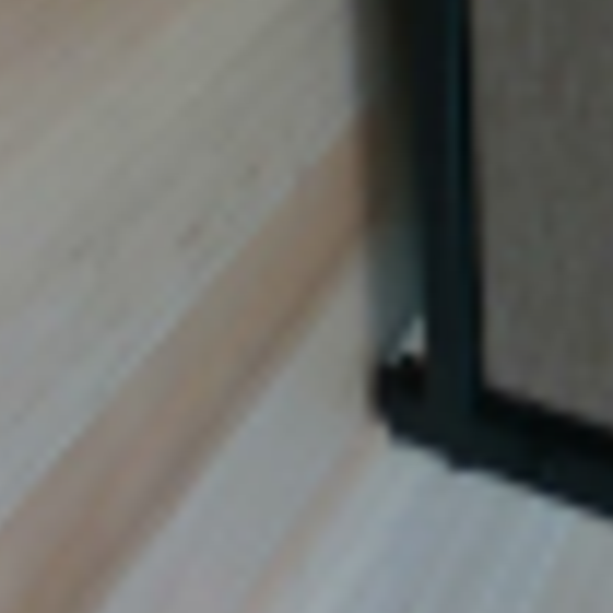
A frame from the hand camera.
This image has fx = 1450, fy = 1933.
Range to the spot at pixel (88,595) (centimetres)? 32.9 cm
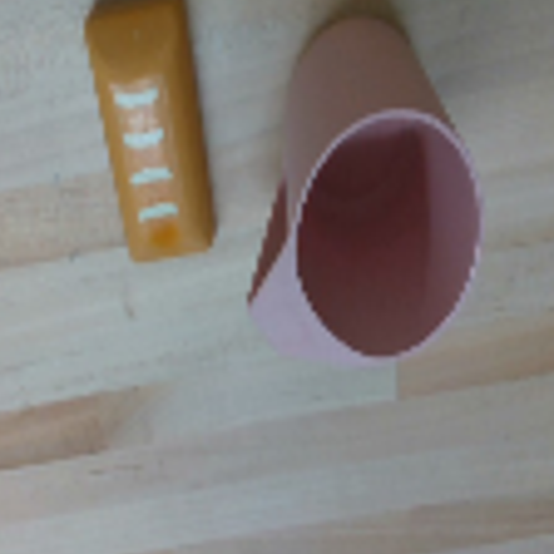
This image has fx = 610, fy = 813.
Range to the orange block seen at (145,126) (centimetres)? 30.3 cm
